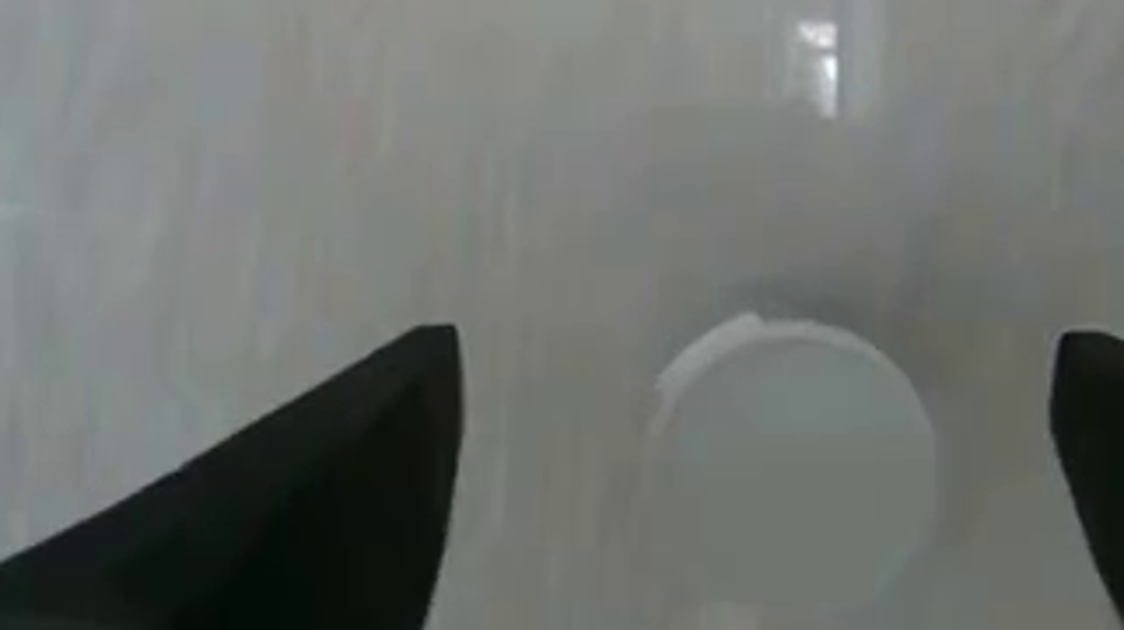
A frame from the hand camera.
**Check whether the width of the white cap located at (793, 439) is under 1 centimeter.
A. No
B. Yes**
A

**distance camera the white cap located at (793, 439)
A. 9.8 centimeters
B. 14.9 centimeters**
A

